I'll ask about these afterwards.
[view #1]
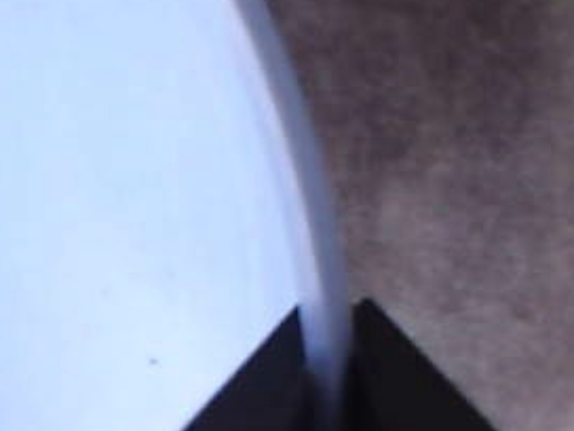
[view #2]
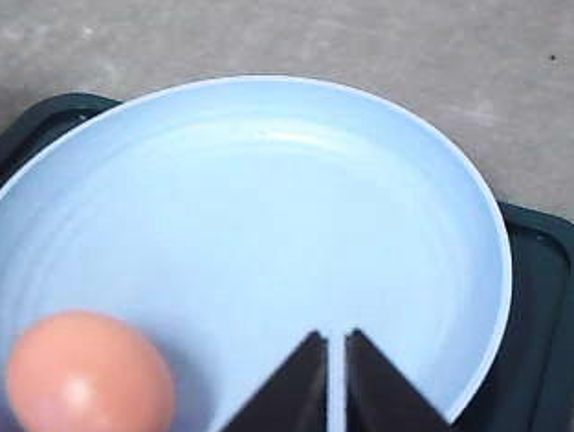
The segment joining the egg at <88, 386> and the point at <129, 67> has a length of 0.222 m.
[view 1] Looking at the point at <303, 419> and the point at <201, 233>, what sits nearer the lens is the point at <303, 419>.
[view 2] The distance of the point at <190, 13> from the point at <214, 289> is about 0.199 m.
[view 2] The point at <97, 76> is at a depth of 0.431 m.
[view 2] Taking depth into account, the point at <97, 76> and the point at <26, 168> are 0.105 m apart.
